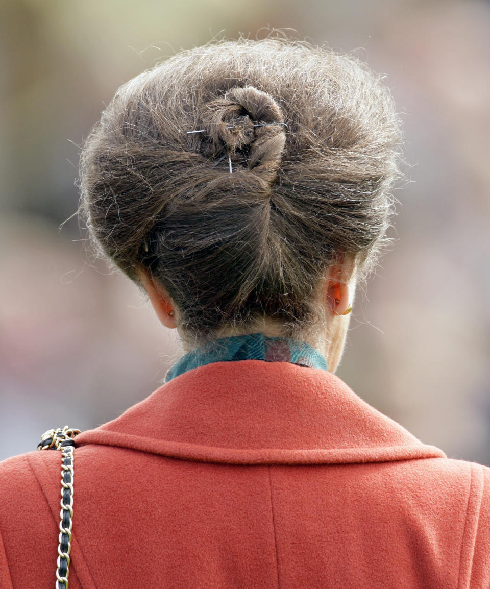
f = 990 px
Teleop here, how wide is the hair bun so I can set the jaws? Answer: 62mm.
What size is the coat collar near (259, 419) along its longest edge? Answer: 277mm.
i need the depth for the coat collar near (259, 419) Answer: 756mm.
